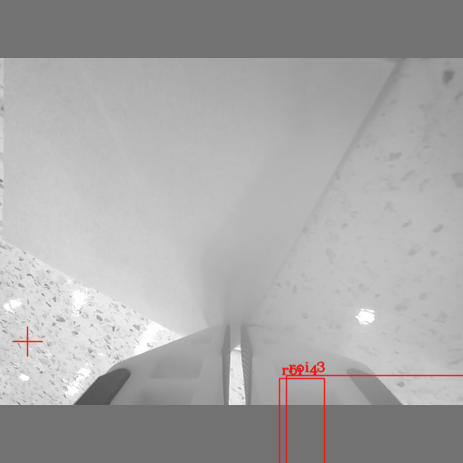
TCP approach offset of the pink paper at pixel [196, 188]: 0.7 cm
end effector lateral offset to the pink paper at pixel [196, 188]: 1.1 cm left
